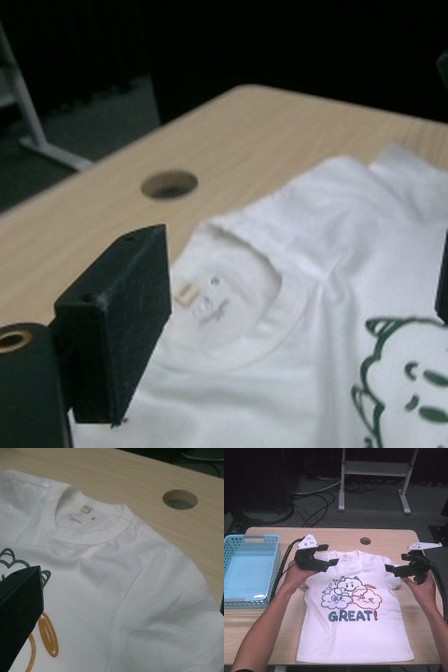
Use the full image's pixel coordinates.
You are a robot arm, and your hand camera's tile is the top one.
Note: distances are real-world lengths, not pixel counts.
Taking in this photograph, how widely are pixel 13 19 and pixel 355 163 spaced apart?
2.025 m

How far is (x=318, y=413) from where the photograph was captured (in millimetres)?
188

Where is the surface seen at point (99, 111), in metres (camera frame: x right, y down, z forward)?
(-0.666, -0.615, 2.273)

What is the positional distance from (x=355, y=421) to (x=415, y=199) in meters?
0.198

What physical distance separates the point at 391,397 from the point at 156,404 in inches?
4.53

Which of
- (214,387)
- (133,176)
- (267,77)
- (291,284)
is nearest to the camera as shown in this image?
(214,387)

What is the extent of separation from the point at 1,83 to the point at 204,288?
5.961ft

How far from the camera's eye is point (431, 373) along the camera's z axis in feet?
0.645

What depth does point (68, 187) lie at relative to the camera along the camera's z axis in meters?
0.366

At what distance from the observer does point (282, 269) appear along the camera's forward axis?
0.860 feet

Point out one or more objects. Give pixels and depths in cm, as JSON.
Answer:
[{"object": "collar", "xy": [233, 303], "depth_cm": 24.8}]

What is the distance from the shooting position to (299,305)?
236 millimetres

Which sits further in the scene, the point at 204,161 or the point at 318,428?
the point at 204,161

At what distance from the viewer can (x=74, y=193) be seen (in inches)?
14.10

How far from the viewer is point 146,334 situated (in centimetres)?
8.6

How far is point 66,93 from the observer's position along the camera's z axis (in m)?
2.204

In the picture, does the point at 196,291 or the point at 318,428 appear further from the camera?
the point at 196,291

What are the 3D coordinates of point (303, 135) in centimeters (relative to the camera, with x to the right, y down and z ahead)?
(8.5, -9.4, 42.3)
